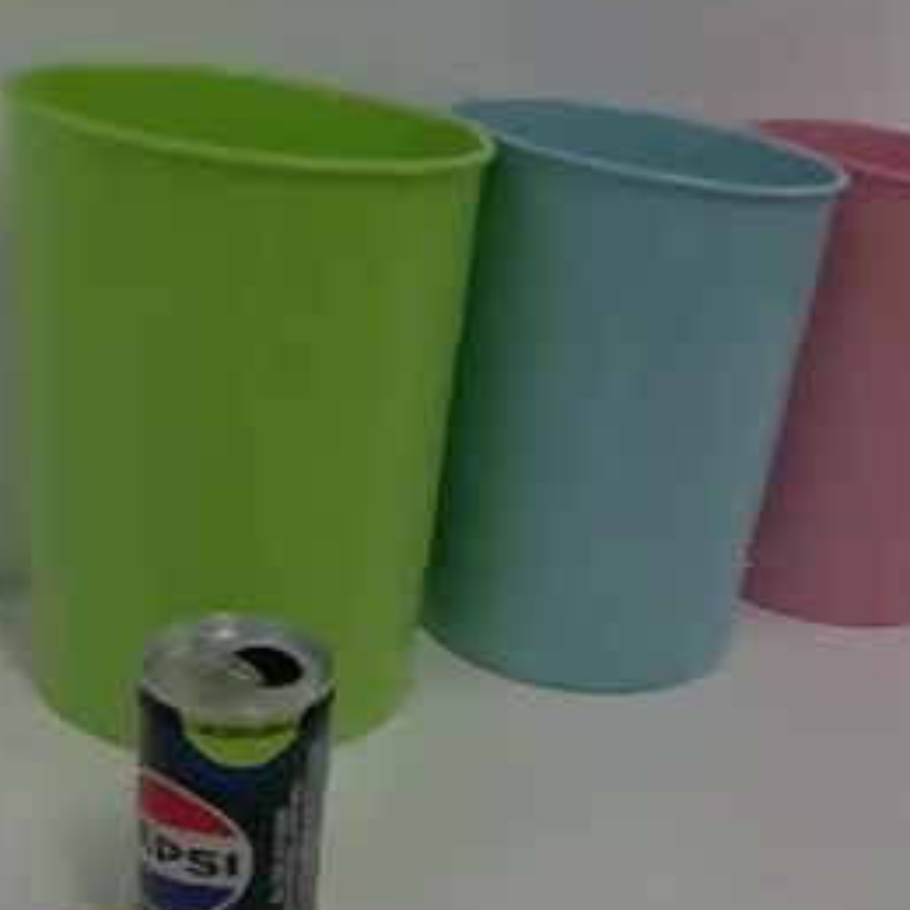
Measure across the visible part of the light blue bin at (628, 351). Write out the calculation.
Physical span ≈ 26.5 cm
Edge pixels: (575, 686), (657, 118)
Span in pixels = sqrt((657 - 575)^2 + (686 - 118)^2) = 574 px
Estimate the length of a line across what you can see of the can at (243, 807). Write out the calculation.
Physical span ≈ 4.8 cm
Edge pixels: (137, 804), (319, 810)
Span in pixels = sqrt((319 - 137)^2 + (810 - 804)^2) = 182 px
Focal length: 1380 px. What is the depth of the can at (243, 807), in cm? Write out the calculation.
Depth = focal length * physical span / span in pixels = 1380 * 4.8 / 182 = 36.4 cm
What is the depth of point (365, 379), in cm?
45.9
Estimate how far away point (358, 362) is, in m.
0.454
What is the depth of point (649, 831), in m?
0.510
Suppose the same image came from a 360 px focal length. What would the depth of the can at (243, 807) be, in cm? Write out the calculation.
Depth = focal length * physical span / span in pixels = 360 * 4.8 / 182 = 9.5 cm
